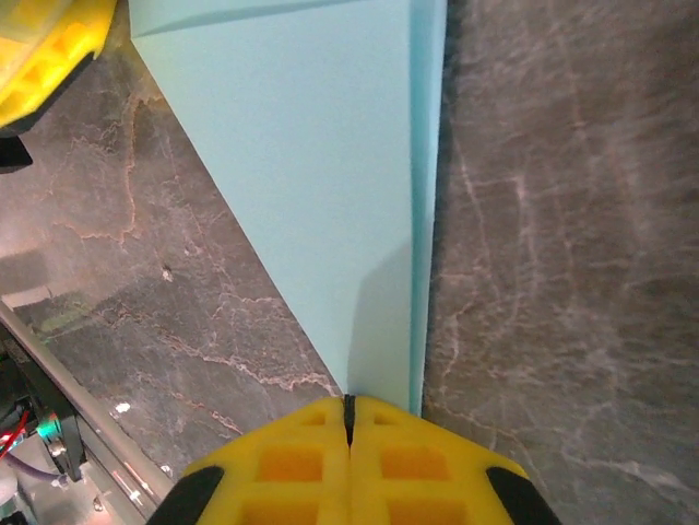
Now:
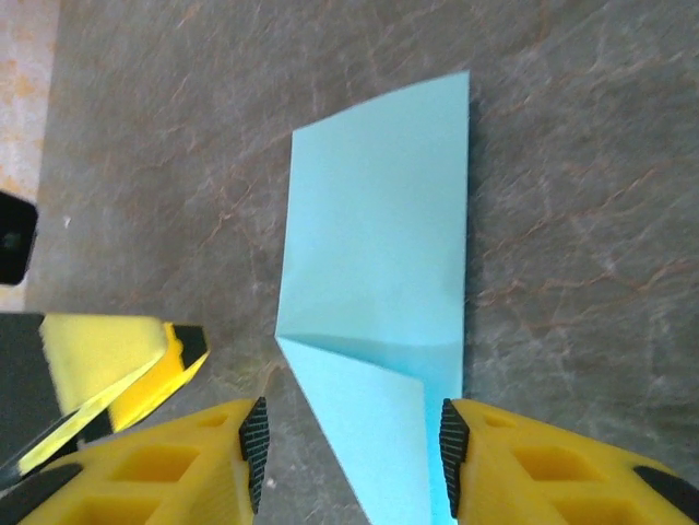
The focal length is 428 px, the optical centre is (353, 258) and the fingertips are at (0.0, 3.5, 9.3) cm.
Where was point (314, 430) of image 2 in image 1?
[201, 194]
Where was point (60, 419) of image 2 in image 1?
out of view
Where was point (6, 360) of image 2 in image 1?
out of view
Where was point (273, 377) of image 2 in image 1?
[139, 120]
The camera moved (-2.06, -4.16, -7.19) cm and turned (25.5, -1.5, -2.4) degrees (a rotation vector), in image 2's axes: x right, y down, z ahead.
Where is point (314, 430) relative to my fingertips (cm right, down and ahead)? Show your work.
Match in image 1: (201, 194)
Lens distortion: small
Without the rotation = (201, 194) rotated by (-25.5, 1.5, 2.4) degrees = (208, 382)
Disparity in x = 208 − 314 = -106 px
Pixels from centre = 208 − 353 = -145 px
Depth = (focal length × move right − pixels from centre × move ahead) ÷ disparity = (428 × (-2.06) − (-145) × (-7.19)) ÷ (-106) = (-881.68 − 1042.55) ÷ (-106) = -1924.23 ÷ (-106) = 18.2 cm
Right of the camera = (x − centre x) × depth ÷ focal length = (314 − 353) × 18.2 ÷ 428 = -1.7 cm
Down from the camera = (y − centre y) × depth ÷ focal length = (430 − 258) × 18.2 ÷ 428 = 7.3 cm
From the fingertips = (right, down, depth) − fingertips = (-1.7, 7.3, 18.2) − (0.0, 3.5, 9.3) = (-1.7, 3.8, 8.9) cm
Is that point where the fingertips would close? no
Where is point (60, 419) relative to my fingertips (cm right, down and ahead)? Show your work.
Match in image 1: out of view, so can't triangulate
Depth by eye ≈ 13.8 cm
Right of the camera ≈ -9.6 cm
Down from the camera ≈ 5.2 cm
From the fingertips = (right, down, depth) − fingertips = (-9.6, 5.2, 13.8) − (0.0, 3.5, 9.3) = (-9.6, 1.7, 4.5) cm
Is that point where the fingertips would close? no
